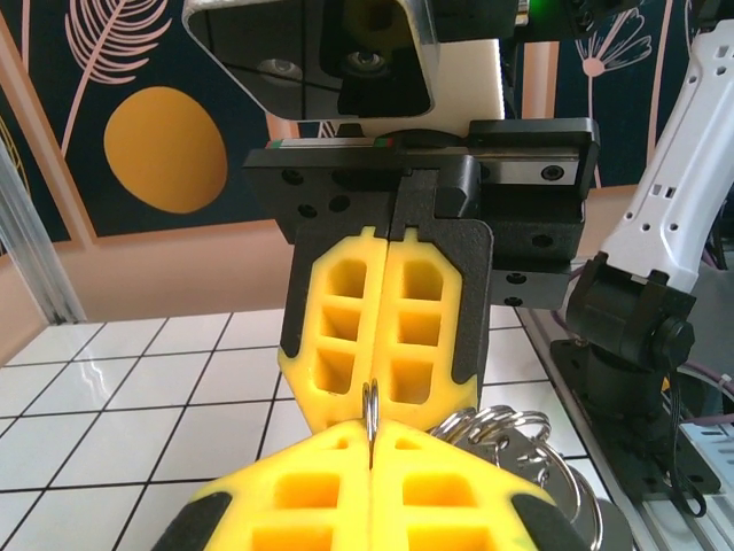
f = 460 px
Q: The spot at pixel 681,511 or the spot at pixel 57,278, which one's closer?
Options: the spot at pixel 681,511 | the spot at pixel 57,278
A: the spot at pixel 681,511
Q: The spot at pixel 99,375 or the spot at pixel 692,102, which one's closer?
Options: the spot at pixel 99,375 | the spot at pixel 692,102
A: the spot at pixel 692,102
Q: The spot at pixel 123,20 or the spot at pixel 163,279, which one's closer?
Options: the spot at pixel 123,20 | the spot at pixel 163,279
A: the spot at pixel 123,20
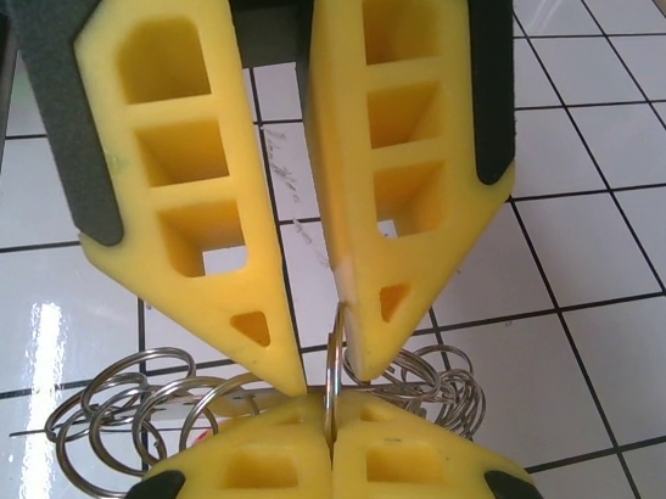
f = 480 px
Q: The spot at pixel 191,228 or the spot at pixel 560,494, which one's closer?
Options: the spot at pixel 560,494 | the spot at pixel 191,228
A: the spot at pixel 191,228
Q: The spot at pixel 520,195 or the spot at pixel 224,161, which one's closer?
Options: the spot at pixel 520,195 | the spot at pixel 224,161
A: the spot at pixel 224,161
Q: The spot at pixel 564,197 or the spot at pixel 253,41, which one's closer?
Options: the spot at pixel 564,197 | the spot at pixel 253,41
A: the spot at pixel 253,41
